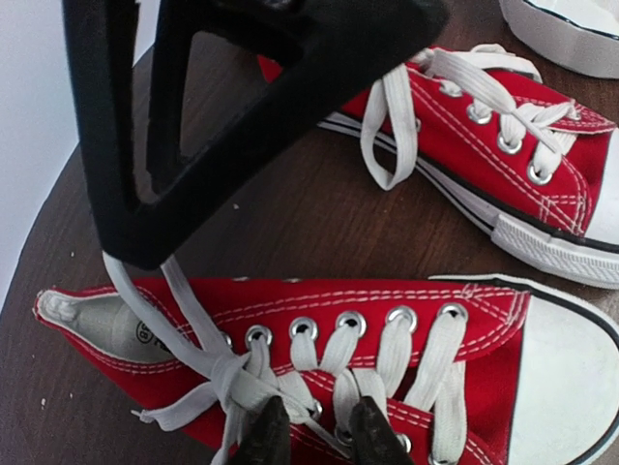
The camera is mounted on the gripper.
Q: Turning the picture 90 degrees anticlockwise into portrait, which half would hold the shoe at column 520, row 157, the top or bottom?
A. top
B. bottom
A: A
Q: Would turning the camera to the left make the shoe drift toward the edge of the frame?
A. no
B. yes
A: B
